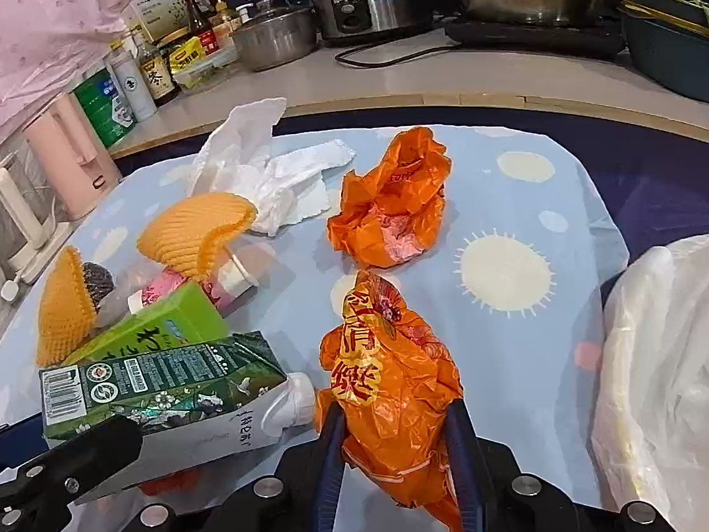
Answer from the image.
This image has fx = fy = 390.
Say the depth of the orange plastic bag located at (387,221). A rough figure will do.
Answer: approx. 24 cm
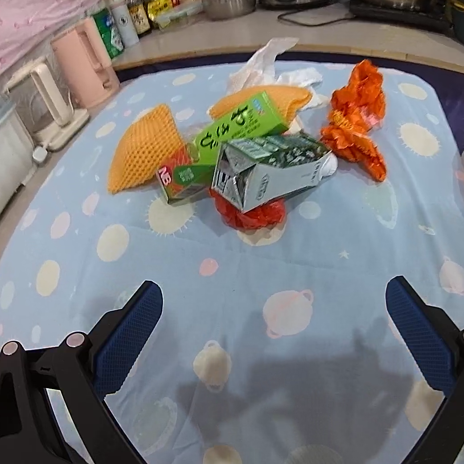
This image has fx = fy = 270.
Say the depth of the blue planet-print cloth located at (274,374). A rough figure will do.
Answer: approx. 19 cm
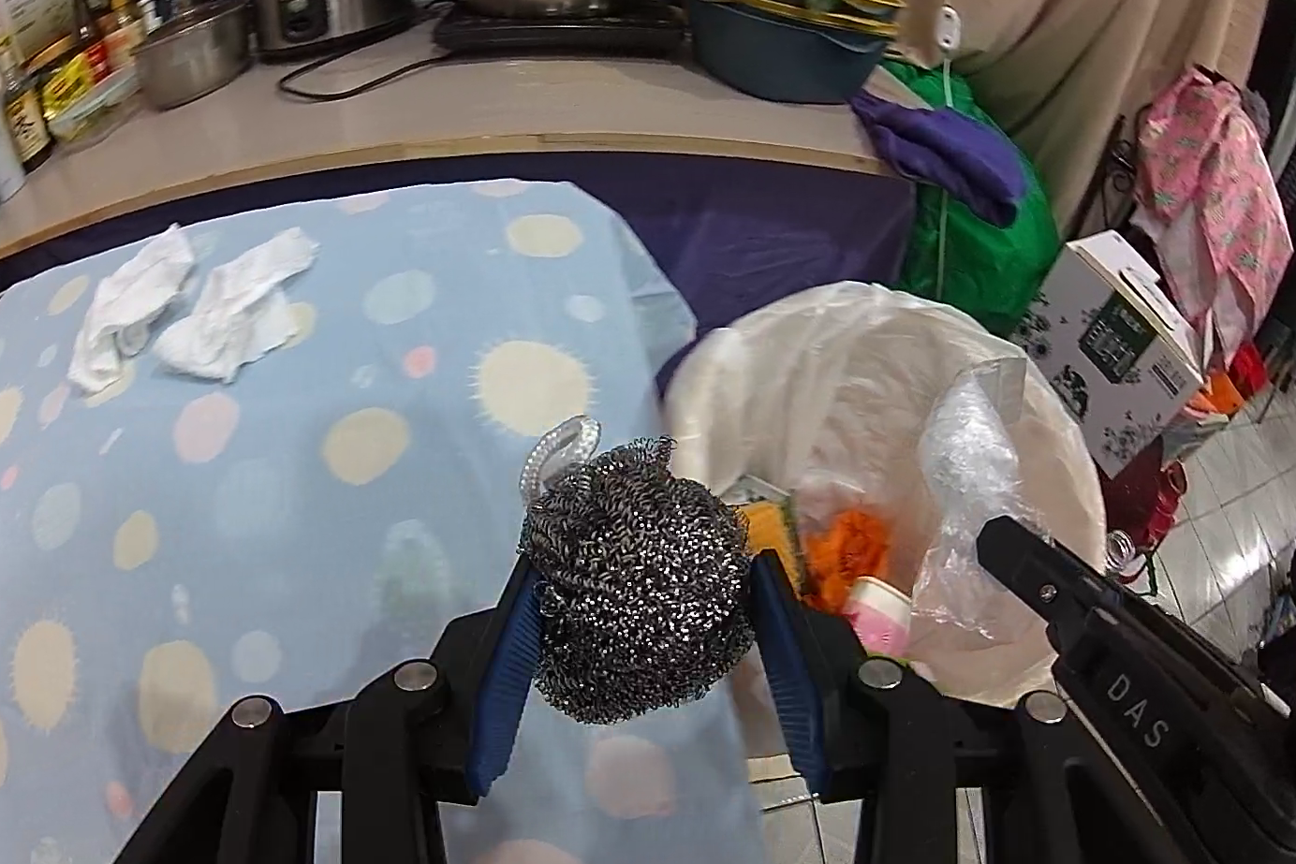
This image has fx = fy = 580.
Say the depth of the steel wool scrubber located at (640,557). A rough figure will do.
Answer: approx. 10 cm
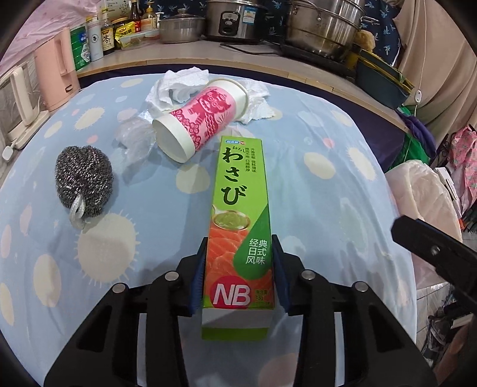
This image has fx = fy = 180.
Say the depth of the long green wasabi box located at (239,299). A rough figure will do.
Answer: approx. 9 cm
